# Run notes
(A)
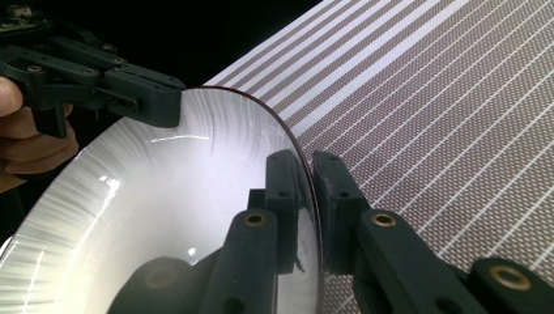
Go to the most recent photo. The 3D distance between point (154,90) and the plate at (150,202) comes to 3 inches.
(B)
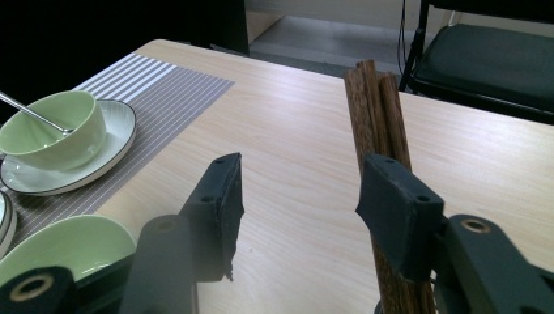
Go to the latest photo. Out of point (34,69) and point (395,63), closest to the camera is point (34,69).
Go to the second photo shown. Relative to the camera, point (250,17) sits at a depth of 73 inches.
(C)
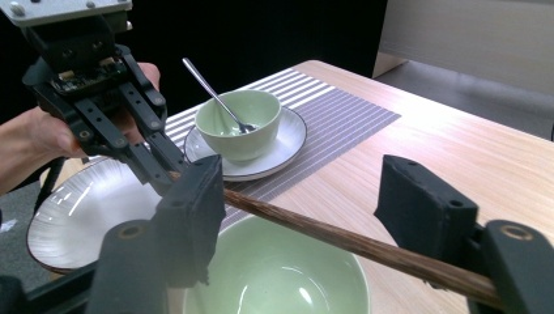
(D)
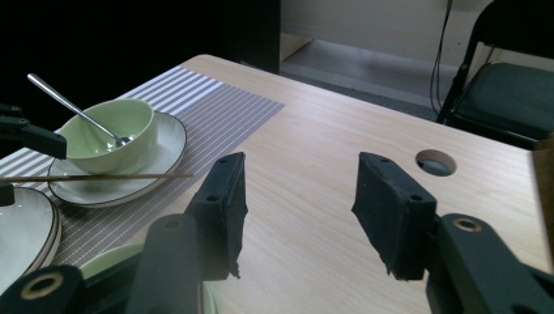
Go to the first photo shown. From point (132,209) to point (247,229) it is 6 inches.
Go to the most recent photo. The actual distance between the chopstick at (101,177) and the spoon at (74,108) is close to 5 inches.
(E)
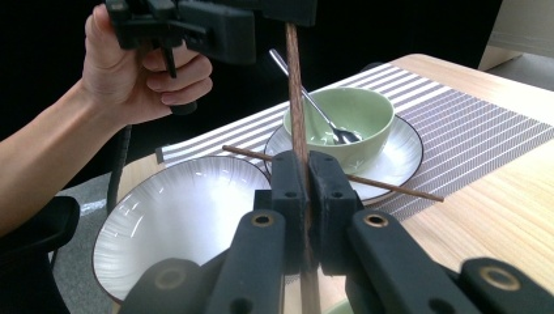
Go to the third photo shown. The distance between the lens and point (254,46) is 63 inches.
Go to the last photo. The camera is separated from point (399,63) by 22 inches.
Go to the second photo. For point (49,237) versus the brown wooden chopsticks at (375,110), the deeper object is point (49,237).
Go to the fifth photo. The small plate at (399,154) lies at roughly 13 inches from the camera.
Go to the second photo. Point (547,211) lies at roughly 11 inches from the camera.
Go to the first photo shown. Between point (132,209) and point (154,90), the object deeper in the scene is point (132,209).
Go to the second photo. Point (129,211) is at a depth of 14 inches.
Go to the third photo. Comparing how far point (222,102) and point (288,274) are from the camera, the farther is point (222,102).
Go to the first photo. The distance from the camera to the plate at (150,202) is 7 inches.
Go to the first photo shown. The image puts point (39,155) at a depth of 7 inches.
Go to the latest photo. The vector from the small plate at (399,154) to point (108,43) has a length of 12 inches.
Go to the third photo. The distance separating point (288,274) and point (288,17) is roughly 67 inches.
